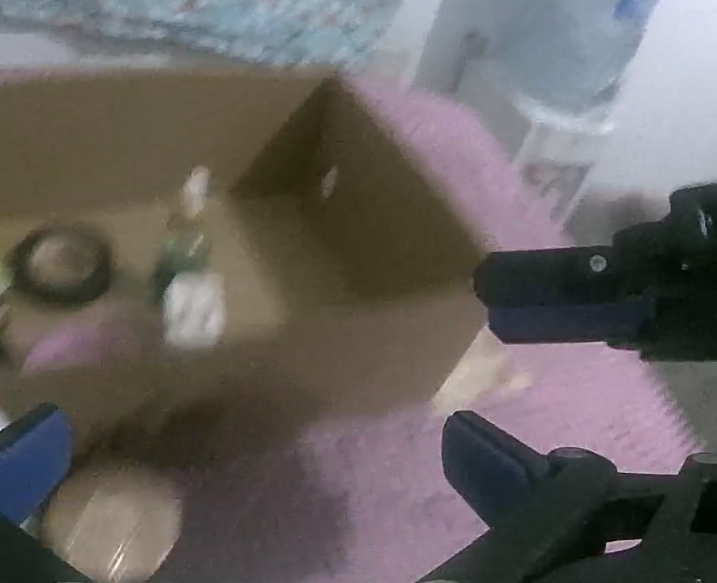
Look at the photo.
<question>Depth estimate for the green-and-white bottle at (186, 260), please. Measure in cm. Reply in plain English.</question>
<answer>The depth of the green-and-white bottle at (186, 260) is 34.2 centimetres.</answer>
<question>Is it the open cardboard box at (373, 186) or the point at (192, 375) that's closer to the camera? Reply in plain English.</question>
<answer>Of the open cardboard box at (373, 186) and the point at (192, 375), the lower depth value goes to the point at (192, 375).</answer>
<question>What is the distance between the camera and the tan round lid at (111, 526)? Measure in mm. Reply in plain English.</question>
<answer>In this image, the depth of the tan round lid at (111, 526) is roughly 240 millimetres.</answer>
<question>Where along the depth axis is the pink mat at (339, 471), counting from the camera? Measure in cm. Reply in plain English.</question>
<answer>In this image, the depth of the pink mat at (339, 471) is roughly 34.4 centimetres.</answer>
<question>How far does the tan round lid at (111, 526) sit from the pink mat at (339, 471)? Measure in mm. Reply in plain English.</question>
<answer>The vector from the pink mat at (339, 471) to the tan round lid at (111, 526) has a length of 139 millimetres.</answer>
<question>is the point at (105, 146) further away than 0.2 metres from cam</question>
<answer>yes</answer>
